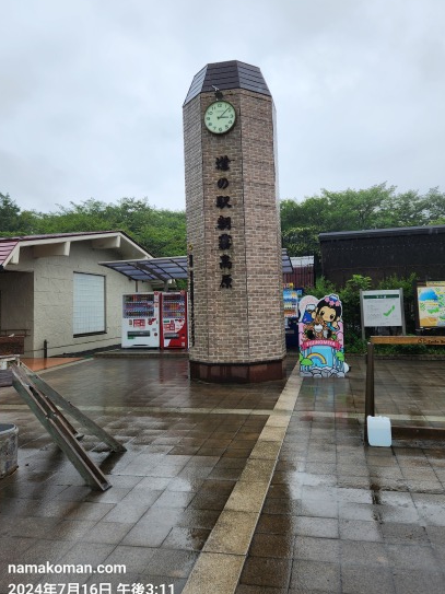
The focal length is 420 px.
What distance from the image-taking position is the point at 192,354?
10273 millimetres

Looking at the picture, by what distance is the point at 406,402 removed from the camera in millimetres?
7527

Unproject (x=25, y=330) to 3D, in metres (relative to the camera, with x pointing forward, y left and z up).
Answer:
(14.53, 6.67, -1.13)

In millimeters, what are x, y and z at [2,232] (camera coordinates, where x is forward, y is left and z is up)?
(35177, 18168, 5382)

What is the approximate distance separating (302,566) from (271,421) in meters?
3.50

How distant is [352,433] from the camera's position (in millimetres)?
5837

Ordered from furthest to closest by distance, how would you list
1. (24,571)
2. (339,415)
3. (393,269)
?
(393,269), (339,415), (24,571)

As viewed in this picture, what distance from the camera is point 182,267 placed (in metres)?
15.9

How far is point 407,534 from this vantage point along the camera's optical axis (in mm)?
3349

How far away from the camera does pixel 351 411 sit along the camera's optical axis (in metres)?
6.95

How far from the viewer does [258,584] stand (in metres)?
2.86

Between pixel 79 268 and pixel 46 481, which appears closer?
pixel 46 481

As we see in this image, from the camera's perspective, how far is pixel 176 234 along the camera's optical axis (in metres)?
34.2

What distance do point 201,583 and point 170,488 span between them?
1484 millimetres

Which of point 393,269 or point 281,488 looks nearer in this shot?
point 281,488

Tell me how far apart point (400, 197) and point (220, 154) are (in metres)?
31.3

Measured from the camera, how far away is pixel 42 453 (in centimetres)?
550

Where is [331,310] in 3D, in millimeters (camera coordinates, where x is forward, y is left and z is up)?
(9893, -2604, -304)

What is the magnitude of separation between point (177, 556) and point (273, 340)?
6902mm

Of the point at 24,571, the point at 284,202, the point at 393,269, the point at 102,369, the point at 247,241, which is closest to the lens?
the point at 24,571

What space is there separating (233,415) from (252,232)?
170 inches

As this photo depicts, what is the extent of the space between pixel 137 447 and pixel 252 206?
19.6ft

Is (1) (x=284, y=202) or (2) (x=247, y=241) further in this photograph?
(1) (x=284, y=202)
